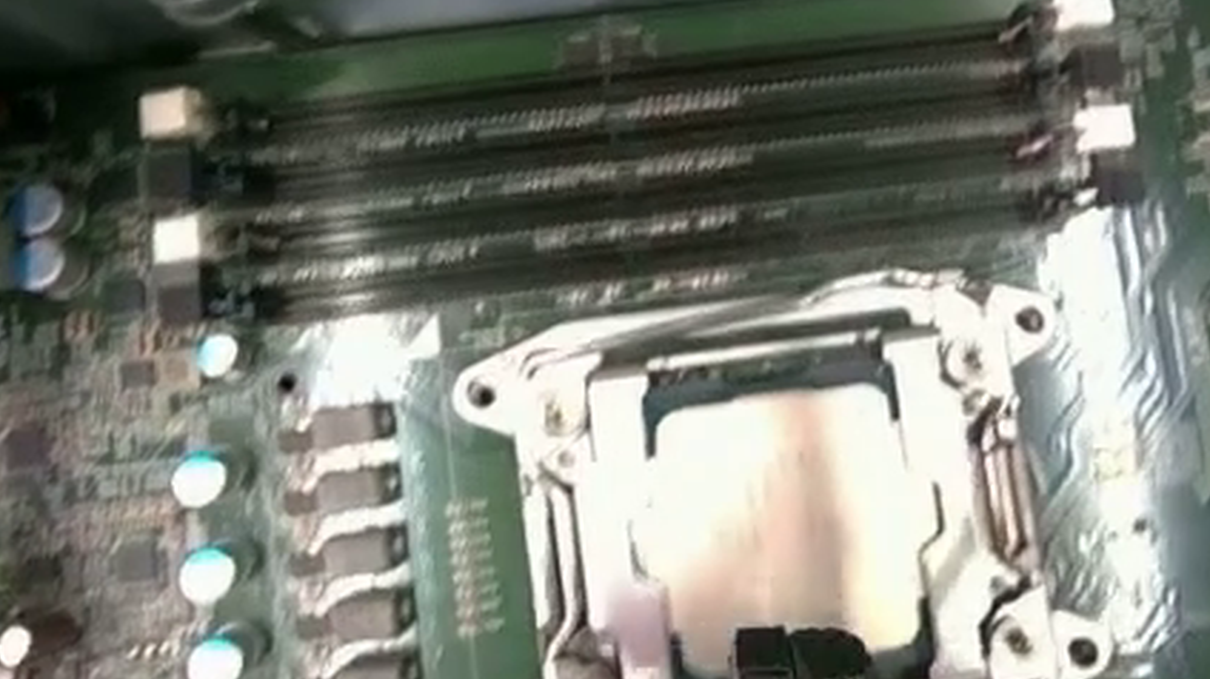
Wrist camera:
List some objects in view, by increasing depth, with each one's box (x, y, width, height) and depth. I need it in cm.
1. cylindrical capacitor: [177, 539, 80, 69], 17.7 cm
2. cylindrical capacitor: [168, 448, 75, 63], 17.8 cm
3. cylindrical capacitor: [194, 328, 51, 54], 18.0 cm
4. cylindrical capacitor: [14, 237, 74, 63], 18.1 cm
5. cylindrical capacitor: [11, 180, 69, 60], 18.2 cm
6. black RAM slot: [254, 191, 790, 131], 19.6 cm

